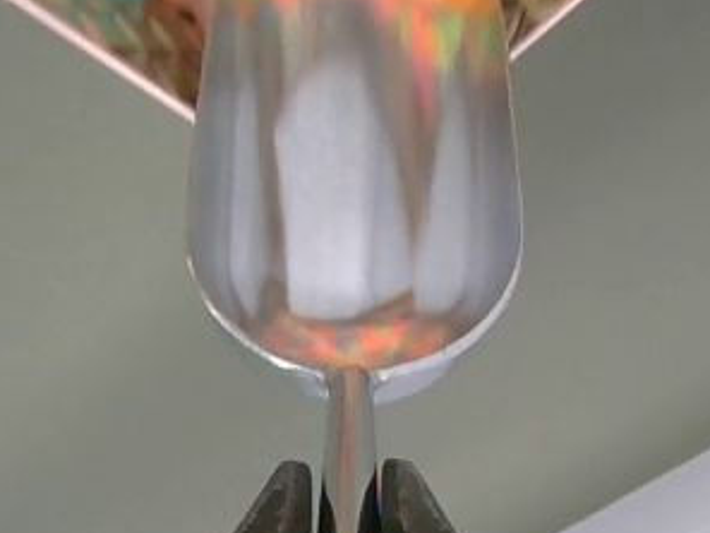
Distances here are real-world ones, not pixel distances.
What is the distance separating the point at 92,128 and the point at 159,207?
0.03m

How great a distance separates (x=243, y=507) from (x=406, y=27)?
25.7 cm

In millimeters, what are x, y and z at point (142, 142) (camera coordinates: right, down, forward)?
(-56, -32, 252)

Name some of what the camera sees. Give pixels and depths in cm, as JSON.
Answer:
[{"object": "scoop handle", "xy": [351, 414], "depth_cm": 14.0}]

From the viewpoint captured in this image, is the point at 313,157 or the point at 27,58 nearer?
the point at 313,157

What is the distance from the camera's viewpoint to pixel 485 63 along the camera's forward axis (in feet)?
0.58

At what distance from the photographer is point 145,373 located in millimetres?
313

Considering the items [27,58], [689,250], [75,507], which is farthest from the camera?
[75,507]

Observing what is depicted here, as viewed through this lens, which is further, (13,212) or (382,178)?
(13,212)

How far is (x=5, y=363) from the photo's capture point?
299mm

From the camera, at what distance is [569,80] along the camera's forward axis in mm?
262

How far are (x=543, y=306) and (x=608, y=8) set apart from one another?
4.38 inches

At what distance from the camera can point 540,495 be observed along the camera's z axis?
41.5 centimetres

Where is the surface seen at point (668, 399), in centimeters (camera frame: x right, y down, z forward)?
(12.9, 5.5, 38.0)

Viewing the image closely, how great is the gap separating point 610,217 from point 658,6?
0.07 metres

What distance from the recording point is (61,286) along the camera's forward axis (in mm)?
281

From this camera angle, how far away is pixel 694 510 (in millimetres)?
437

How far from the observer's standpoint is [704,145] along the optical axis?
0.29m
